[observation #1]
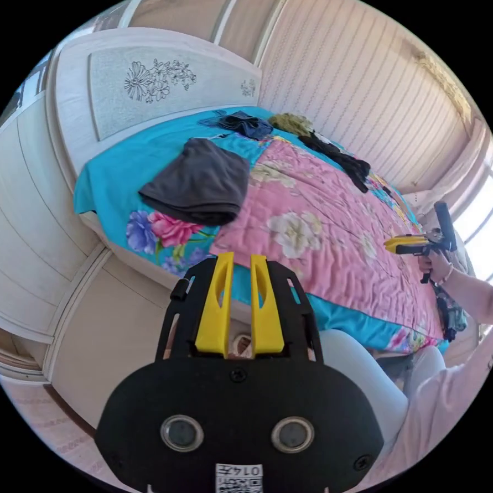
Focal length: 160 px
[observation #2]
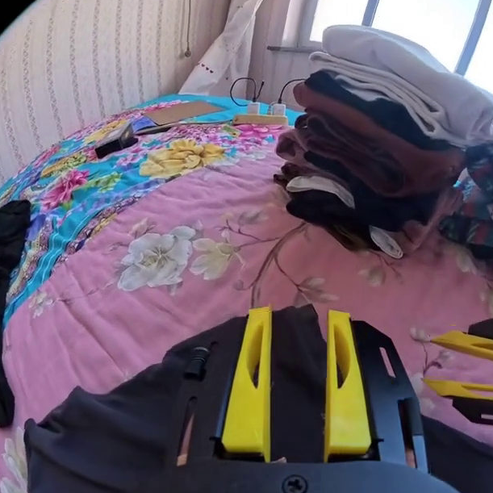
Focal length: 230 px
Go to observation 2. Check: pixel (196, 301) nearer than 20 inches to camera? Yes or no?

Yes.

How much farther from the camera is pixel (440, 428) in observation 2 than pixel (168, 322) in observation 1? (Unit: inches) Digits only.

1.9

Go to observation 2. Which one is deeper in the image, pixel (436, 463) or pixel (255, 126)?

pixel (255, 126)

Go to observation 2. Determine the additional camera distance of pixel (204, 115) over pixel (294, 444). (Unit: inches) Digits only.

26.9

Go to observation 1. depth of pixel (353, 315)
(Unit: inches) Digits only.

11.7

